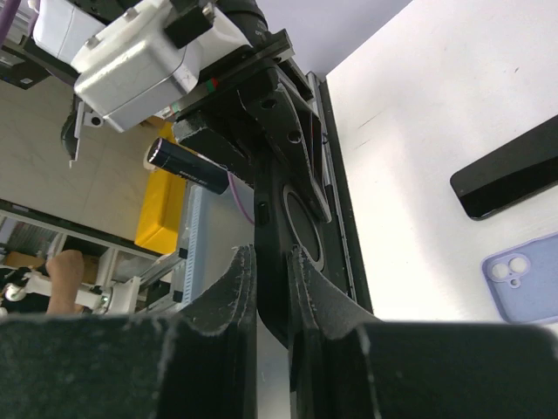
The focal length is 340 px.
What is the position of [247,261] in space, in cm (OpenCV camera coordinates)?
(-1.1, 1.7, 11.8)

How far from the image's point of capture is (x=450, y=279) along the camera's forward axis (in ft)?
1.26

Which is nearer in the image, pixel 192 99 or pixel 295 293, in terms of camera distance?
pixel 295 293

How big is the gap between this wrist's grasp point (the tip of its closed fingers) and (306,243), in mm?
50

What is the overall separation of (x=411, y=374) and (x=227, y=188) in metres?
0.86

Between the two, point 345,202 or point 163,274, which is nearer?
point 345,202

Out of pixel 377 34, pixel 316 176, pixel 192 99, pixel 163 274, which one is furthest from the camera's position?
pixel 163 274

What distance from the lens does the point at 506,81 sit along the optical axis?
0.42m

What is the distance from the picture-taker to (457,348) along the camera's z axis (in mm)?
32

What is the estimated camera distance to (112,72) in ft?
0.39

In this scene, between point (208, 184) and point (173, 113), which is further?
point (208, 184)

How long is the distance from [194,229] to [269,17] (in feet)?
1.81

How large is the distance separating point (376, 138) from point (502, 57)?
0.640 ft

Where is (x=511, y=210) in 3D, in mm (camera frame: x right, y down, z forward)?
(250, -1, 364)

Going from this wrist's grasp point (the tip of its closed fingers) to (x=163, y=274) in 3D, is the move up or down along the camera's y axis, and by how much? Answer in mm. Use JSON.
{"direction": "down", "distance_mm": 162}

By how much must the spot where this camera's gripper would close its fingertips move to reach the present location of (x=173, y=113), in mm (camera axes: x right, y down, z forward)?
(-58, -72, 37)

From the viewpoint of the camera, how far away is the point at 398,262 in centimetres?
44.2

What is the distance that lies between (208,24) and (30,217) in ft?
8.38

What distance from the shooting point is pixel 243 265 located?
0.11 meters

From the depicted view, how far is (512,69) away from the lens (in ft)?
1.38

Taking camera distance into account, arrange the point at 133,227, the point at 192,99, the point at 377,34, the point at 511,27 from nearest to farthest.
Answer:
the point at 192,99 < the point at 511,27 < the point at 377,34 < the point at 133,227

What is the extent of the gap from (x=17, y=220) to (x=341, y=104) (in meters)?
2.34

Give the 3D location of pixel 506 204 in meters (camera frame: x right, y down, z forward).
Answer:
(0.245, -0.008, 0.364)

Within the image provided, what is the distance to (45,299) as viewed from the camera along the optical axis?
0.92 m

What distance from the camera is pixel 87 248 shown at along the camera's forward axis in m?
2.43

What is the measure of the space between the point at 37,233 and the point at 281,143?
2.65 m

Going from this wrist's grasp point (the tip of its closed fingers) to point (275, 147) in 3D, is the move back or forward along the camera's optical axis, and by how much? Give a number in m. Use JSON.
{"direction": "forward", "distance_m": 0.058}
